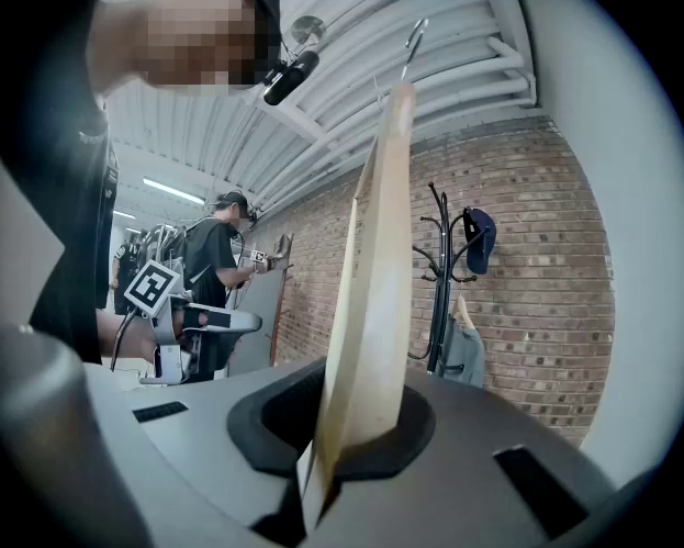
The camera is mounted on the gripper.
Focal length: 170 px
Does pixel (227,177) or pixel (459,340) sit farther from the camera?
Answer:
pixel (227,177)
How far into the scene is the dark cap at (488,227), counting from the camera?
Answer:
0.54 m
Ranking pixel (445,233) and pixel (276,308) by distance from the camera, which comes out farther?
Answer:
pixel (276,308)
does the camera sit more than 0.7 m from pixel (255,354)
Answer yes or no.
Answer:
yes
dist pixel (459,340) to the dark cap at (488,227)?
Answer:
0.47 m
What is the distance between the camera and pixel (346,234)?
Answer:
1.41 m
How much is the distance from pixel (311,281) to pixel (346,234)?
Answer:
0.57 m
